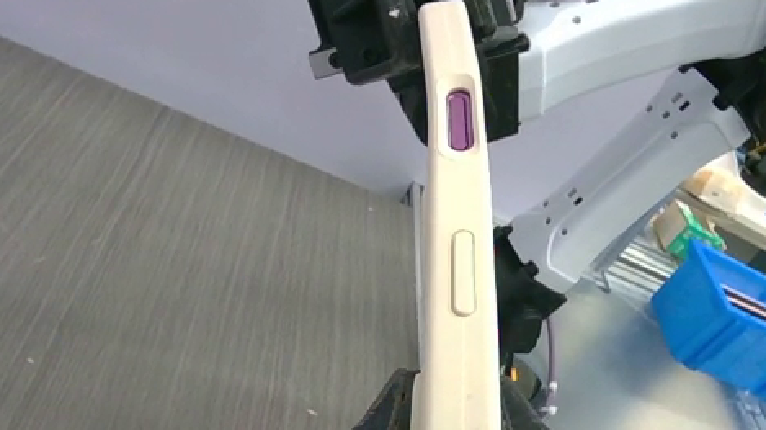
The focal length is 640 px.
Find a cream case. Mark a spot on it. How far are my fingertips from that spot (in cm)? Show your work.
Where the fingertips would meet: at (454, 384), depth: about 14.9 cm
Cream case: at (459, 286), depth: about 10.2 cm
Ahead = object depth - fingertip depth = 10.2 - 14.9 = -4.7 cm
Right of the fingertips: about 0.2 cm
Down from the fingertips: about -2.1 cm
Total distance = sqrt(ahead^2 + right^2 + down^2) = sqrt((-4.7)^2 + 0.2^2 + (-2.1)^2) = 5.2 cm
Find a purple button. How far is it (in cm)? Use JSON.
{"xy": [458, 118], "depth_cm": 12.9}
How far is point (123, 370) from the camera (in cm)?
44.7
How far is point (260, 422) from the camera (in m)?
0.47
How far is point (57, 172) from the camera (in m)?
0.54
